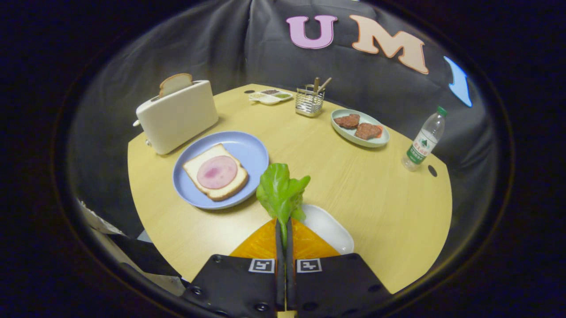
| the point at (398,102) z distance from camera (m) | 0.432 |
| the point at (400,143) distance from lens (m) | 0.400 |
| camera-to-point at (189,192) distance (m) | 0.226 |
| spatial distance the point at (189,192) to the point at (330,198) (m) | 0.272 |
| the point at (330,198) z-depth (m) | 0.263 |
